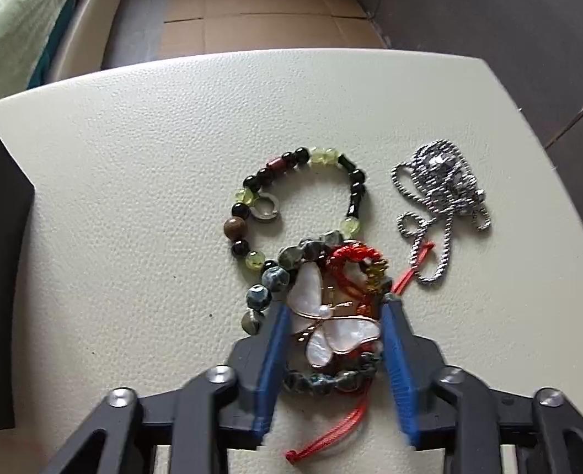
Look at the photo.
(1) Okay, point (274, 346) versus point (415, 30): which one's closer to the camera?
Solution: point (274, 346)
(2) Hey, which is nearer the camera, point (450, 90) or the cream table @ (137, 181)? If something is missing from the image, reply missing.
Solution: the cream table @ (137, 181)
(3) Where in the image do you see the white butterfly pendant, and how far from the camera (in mm)? If something is missing from the image, reply missing.
Solution: (330, 325), 125mm
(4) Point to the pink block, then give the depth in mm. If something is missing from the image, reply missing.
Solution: missing
